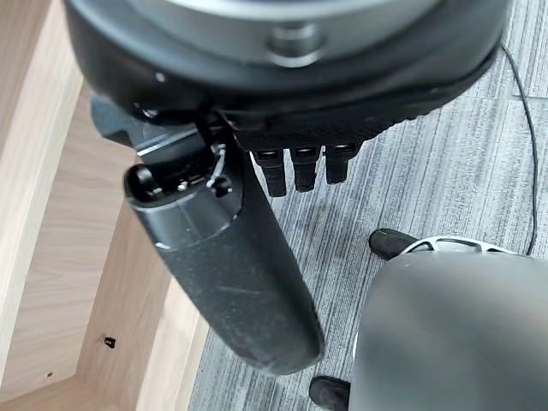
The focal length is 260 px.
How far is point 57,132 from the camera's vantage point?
0.296 metres

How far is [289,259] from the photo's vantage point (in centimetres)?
8.6

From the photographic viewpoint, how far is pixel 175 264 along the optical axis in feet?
0.227

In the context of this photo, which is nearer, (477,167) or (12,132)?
(12,132)

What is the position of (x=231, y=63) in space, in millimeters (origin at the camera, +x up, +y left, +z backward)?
(27, 7, -46)

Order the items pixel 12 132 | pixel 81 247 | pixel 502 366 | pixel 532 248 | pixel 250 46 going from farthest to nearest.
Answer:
pixel 81 247, pixel 532 248, pixel 12 132, pixel 502 366, pixel 250 46

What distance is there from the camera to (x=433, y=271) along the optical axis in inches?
5.81

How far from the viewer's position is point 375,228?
54.8 centimetres

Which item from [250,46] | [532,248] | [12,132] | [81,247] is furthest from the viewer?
[81,247]

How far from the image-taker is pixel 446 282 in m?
0.135

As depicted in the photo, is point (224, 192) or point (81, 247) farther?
point (81, 247)

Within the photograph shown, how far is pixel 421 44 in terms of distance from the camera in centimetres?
4.6

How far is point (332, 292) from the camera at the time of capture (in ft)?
1.847

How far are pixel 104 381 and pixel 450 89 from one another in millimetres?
826

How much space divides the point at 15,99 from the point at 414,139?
2.089ft

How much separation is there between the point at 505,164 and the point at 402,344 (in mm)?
549

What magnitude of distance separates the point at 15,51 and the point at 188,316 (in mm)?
511

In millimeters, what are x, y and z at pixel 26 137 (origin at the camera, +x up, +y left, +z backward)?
(83, 267, -279)

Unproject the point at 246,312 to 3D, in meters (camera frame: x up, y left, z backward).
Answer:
(-0.030, 0.008, -0.079)

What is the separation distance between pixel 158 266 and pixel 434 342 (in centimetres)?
59.4

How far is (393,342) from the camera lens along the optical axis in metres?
0.121

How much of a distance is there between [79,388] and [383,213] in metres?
0.811

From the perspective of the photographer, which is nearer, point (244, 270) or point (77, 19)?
point (77, 19)
